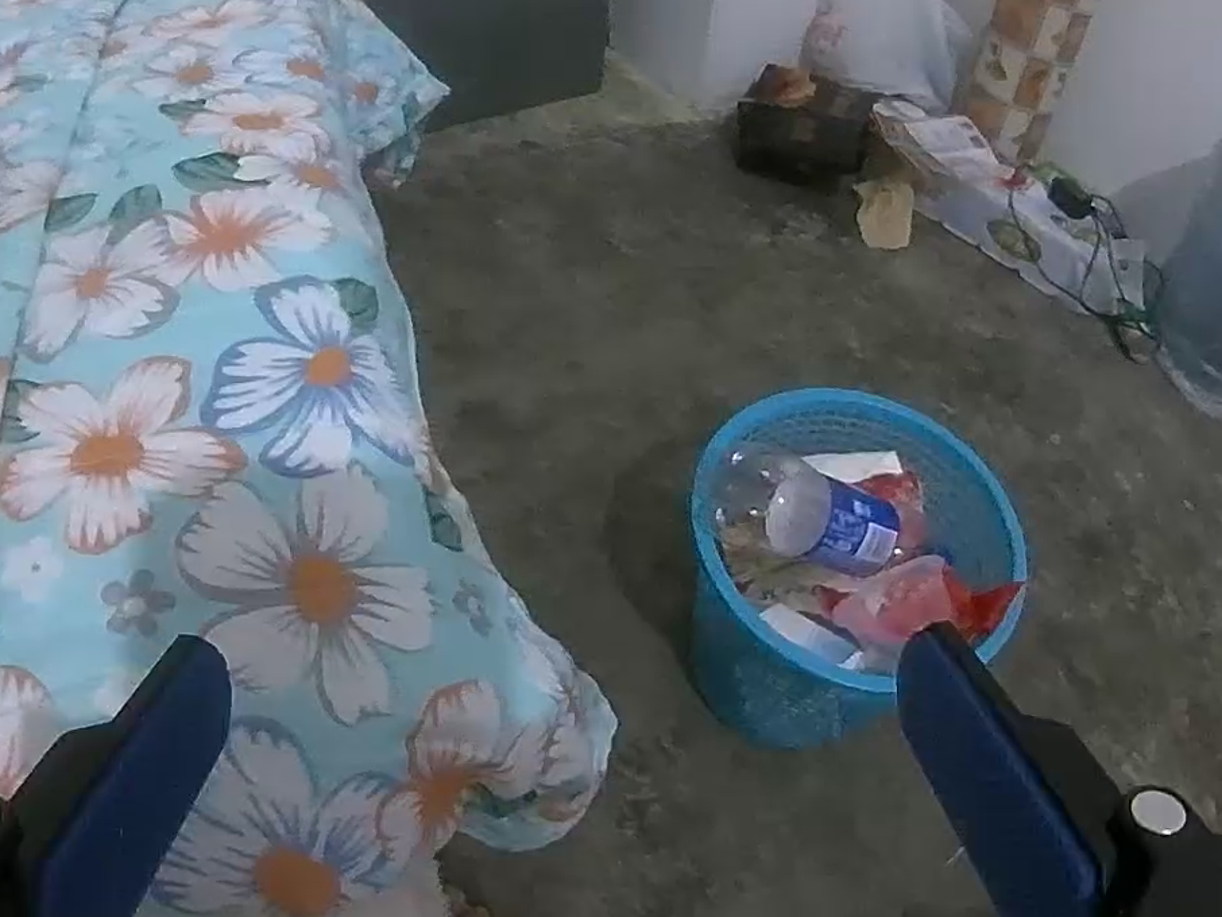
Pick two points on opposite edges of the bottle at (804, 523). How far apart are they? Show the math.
Real size ≈ 5.8 cm
Edge pixels: (787, 559), (827, 477)
Size in the image = sqrt((827 - 787)^2 + (559 - 477)^2) = 91 px
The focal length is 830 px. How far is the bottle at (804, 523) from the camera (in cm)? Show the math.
Distance = focal length * real size / size in the image = 830 * 5.8 / 91 = 52.9 cm
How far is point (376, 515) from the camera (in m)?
0.202
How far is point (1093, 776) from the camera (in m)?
0.068
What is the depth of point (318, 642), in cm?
17.6
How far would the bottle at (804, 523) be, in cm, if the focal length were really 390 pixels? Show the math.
Distance = focal length * real size / size in the image = 390 * 5.8 / 91 = 24.9 cm
